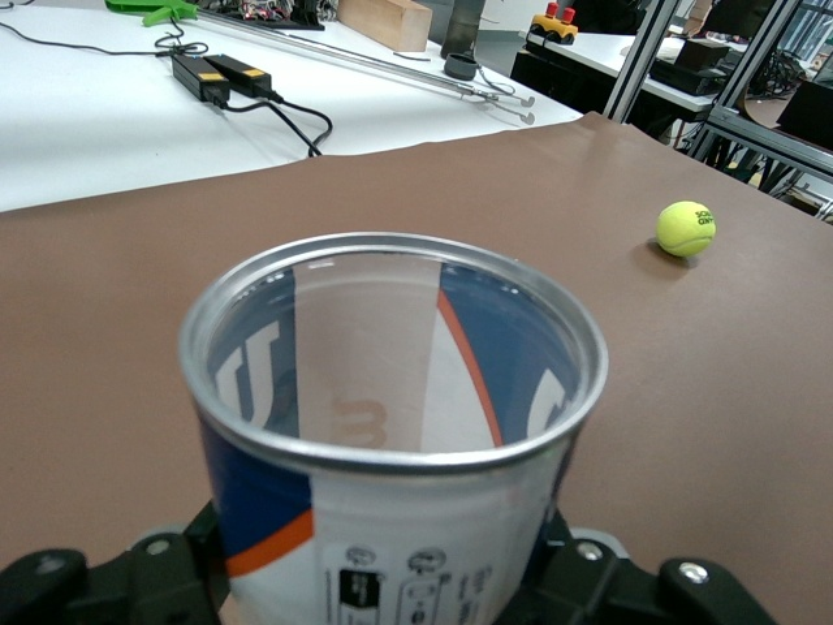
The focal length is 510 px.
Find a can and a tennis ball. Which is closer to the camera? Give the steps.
Can: pixel (395, 389), depth ~ 16.2 cm
Tennis ball: pixel (686, 228), depth ~ 59.5 cm
Comparison: 16.2 < 59.5
Answer: can
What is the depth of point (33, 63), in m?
0.695
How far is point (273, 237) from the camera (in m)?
0.484
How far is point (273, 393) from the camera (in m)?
0.145
